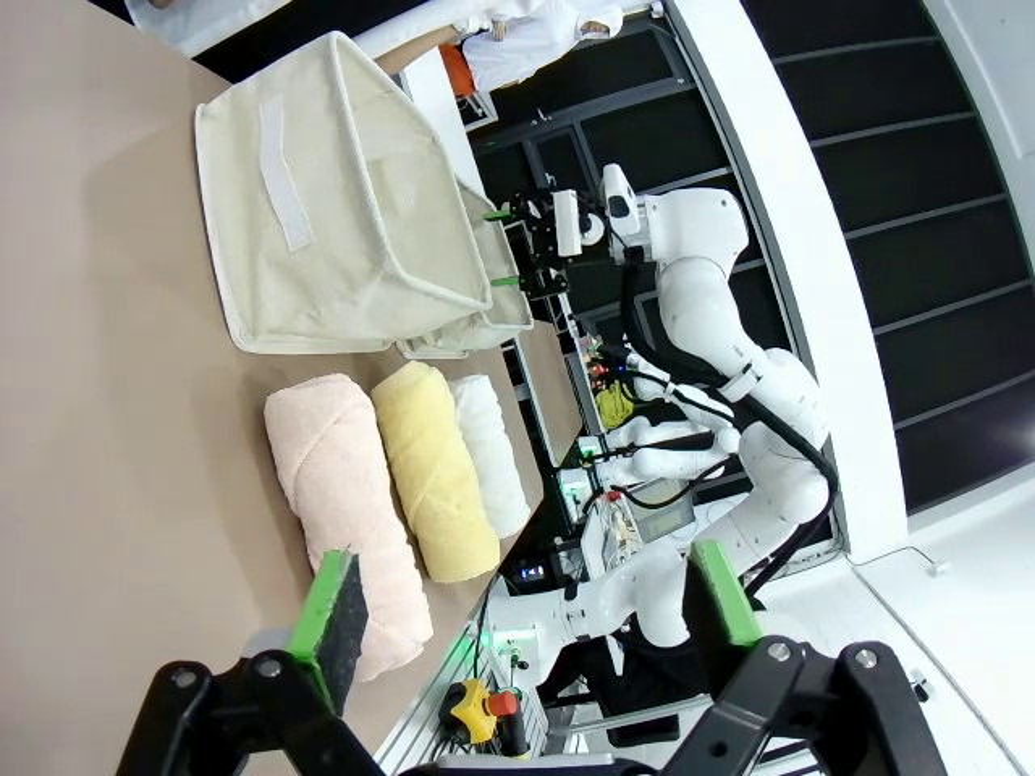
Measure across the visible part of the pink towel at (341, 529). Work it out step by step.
Real size ~ 6.9 cm
Endpoints: (306, 539), (397, 514)
Apparent size = sqrt((397 - 306)**2 + (539 - 514)**2) = 94 px
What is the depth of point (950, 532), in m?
3.337
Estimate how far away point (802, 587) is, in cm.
368.1
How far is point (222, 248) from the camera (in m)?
0.386
